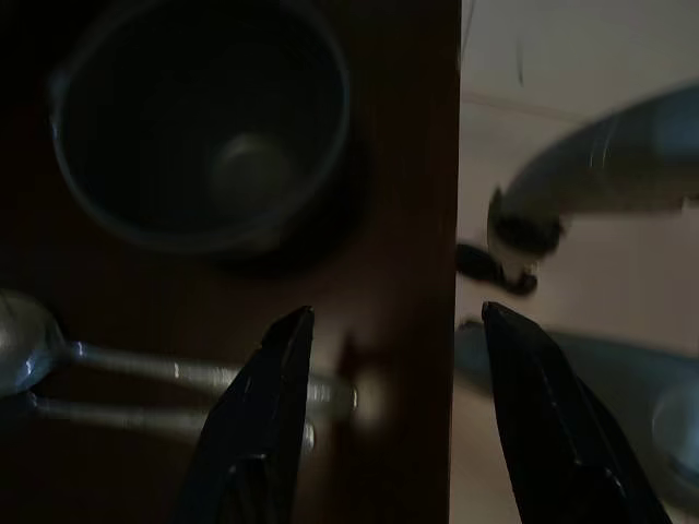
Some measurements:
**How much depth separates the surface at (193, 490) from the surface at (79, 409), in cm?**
15.0

